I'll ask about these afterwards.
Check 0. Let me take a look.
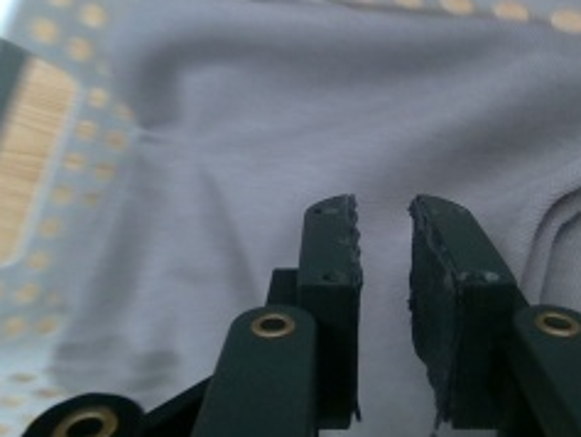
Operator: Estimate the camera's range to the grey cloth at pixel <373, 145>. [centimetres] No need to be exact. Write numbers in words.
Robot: seventeen centimetres
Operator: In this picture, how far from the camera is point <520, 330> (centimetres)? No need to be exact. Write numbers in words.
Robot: seven centimetres
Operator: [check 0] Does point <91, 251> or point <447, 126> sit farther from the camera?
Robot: point <91, 251>
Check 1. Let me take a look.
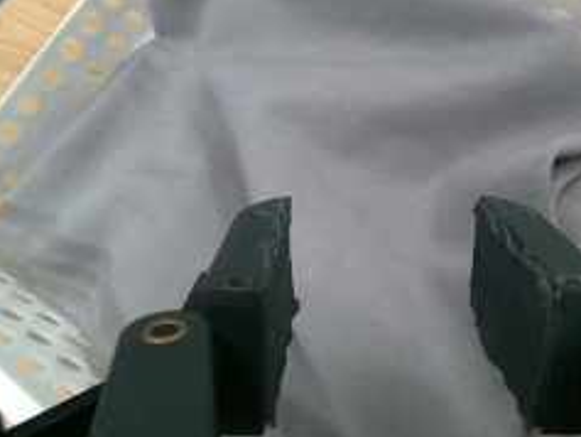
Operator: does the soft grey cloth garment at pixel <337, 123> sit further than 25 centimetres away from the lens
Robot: no
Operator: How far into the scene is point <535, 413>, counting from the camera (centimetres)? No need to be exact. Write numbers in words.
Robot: seven centimetres
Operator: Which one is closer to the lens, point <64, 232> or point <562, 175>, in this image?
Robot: point <562, 175>
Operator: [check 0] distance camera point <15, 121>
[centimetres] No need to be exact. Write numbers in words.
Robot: twenty-nine centimetres
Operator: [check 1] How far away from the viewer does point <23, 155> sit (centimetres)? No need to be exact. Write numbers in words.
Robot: twenty-three centimetres
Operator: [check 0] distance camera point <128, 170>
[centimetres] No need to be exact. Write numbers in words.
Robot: twenty-three centimetres
